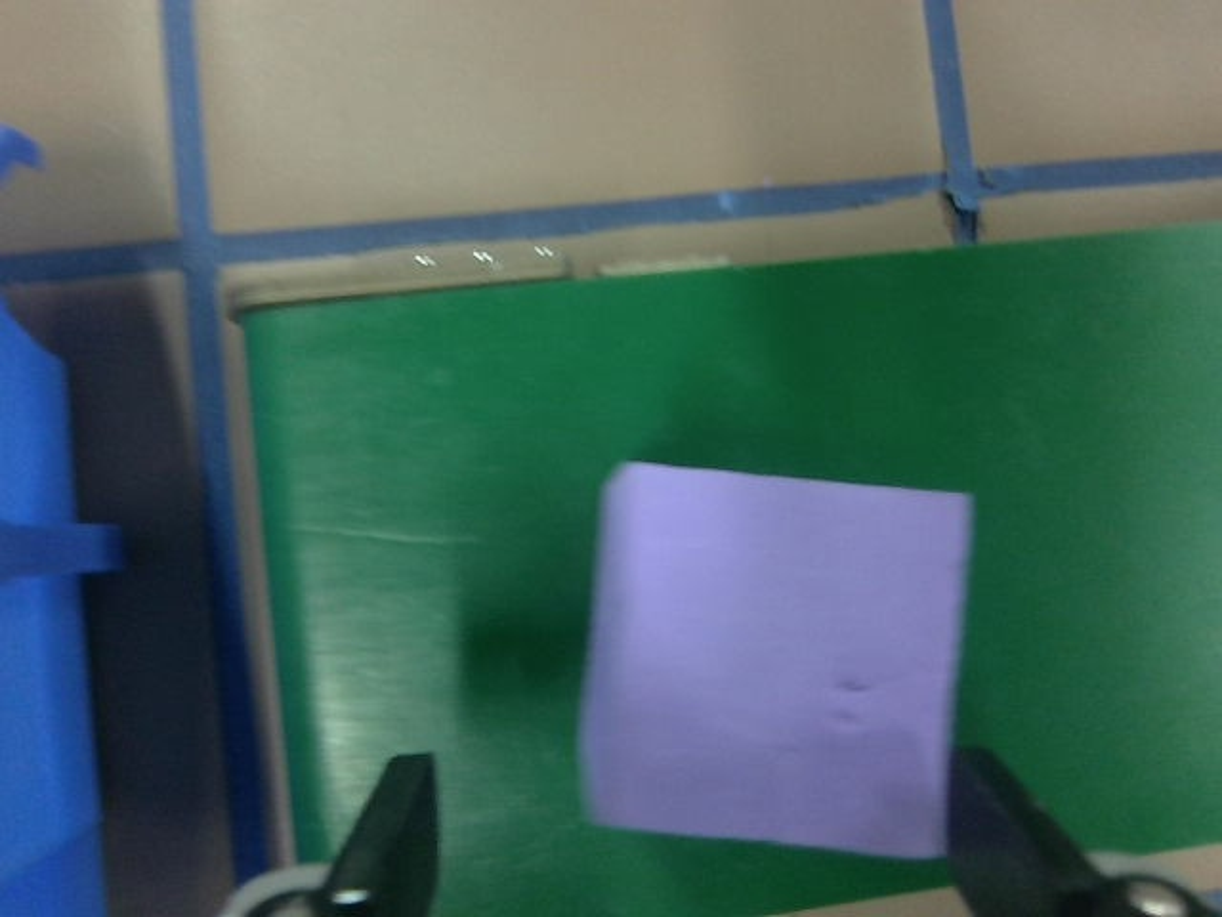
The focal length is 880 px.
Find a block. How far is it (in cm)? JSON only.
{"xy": [774, 660], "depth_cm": 18.1}
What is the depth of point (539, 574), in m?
0.201
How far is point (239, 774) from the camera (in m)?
0.260
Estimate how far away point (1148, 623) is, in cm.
20.8
